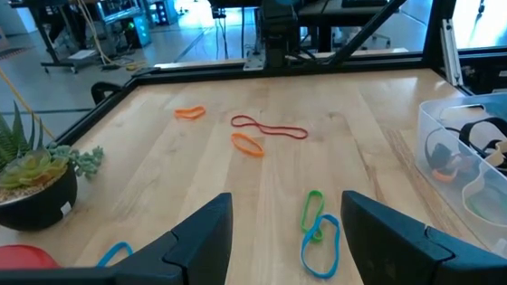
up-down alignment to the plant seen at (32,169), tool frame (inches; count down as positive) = 3
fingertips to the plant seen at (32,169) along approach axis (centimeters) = 19
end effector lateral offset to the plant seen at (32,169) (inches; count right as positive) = -10
